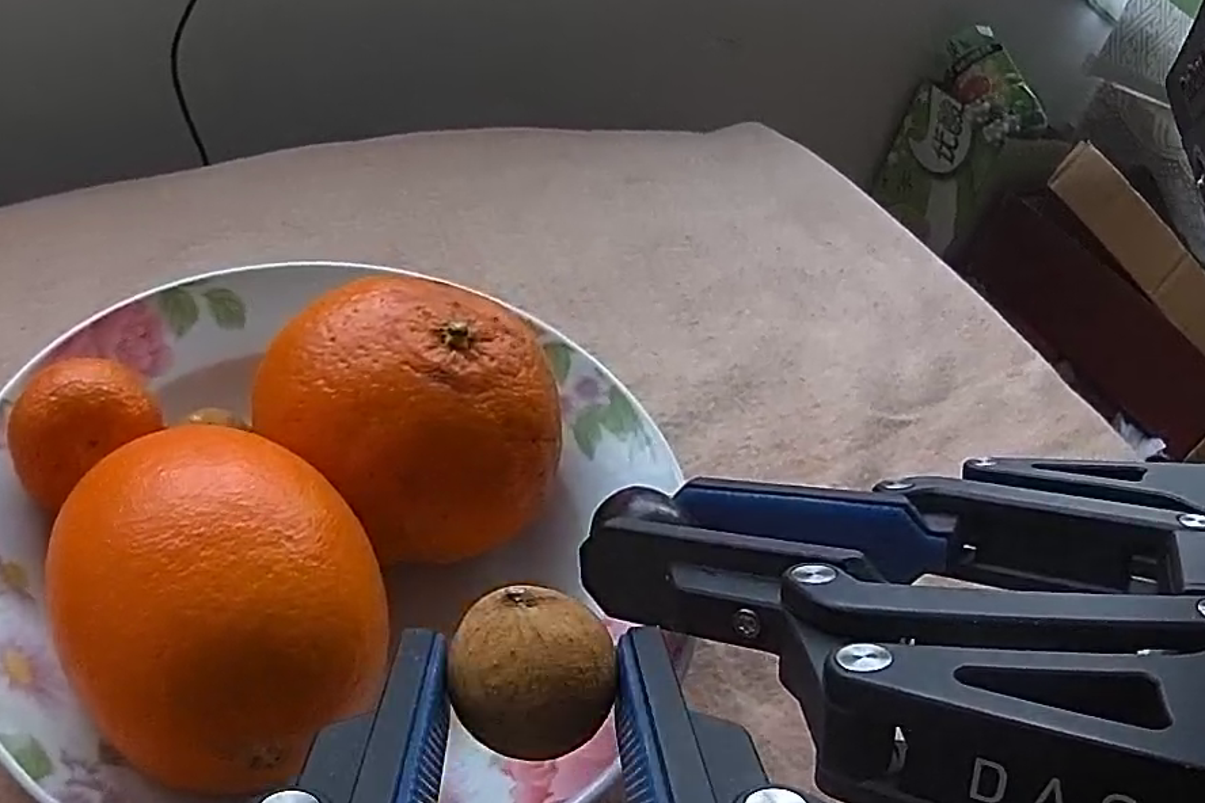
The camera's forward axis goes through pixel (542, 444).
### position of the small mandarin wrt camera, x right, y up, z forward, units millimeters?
[-98, 3, 163]

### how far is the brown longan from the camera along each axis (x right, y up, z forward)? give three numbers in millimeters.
[0, -31, 109]

